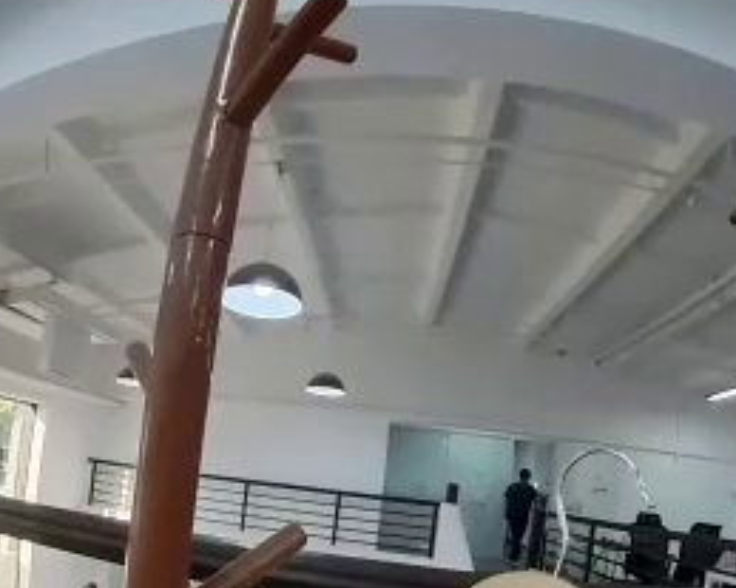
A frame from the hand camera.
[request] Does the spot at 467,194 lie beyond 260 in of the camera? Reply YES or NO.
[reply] NO.
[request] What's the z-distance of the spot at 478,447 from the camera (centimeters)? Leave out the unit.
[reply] 612.4
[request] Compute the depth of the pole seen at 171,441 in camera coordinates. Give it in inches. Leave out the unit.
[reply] 7.1
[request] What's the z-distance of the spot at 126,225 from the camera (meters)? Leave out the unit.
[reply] 4.100
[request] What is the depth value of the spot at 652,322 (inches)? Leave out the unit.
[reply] 211.9
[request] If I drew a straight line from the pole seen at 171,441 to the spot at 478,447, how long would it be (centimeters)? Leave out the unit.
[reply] 655.9
